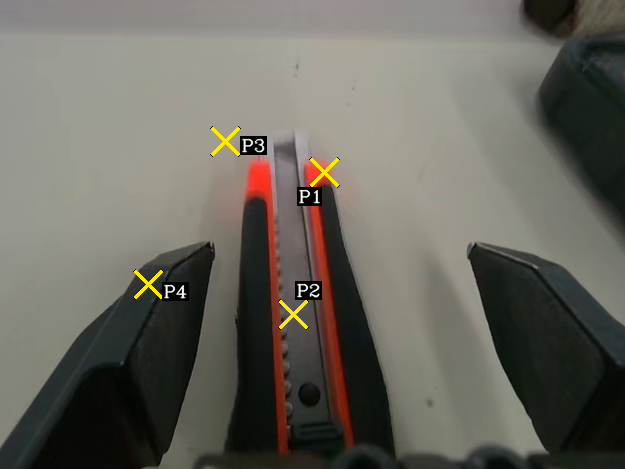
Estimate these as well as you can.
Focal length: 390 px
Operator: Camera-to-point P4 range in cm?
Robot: 7.0
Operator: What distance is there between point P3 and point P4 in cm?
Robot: 8.6
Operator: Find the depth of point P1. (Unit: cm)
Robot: 12.3
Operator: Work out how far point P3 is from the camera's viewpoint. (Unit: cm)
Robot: 14.5
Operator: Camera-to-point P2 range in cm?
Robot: 10.2
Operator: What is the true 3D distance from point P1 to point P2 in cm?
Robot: 4.6
